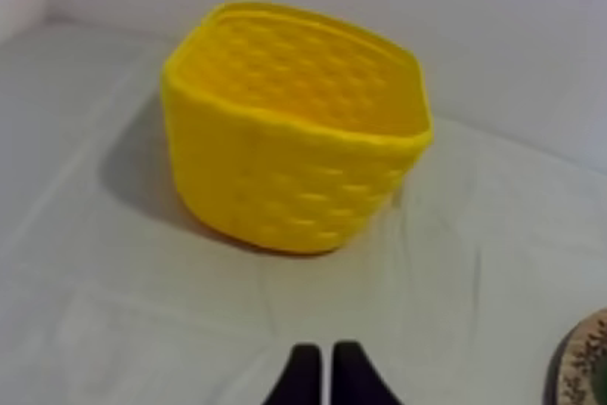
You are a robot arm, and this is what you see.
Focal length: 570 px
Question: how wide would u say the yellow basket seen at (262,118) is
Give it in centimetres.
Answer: 17.7 cm

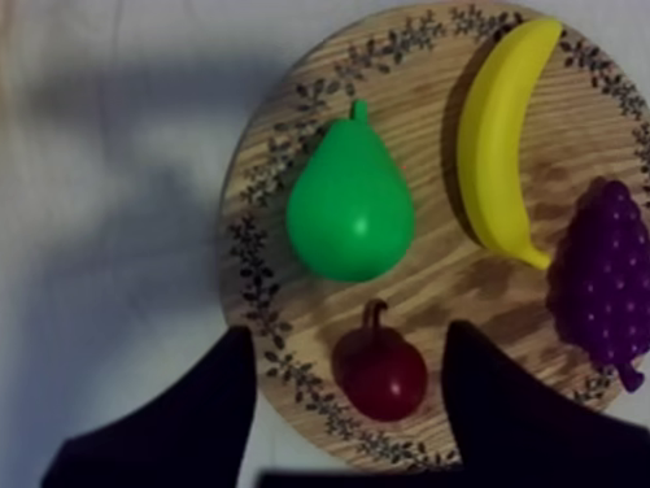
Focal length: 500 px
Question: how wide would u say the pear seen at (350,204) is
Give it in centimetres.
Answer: 6.8 cm

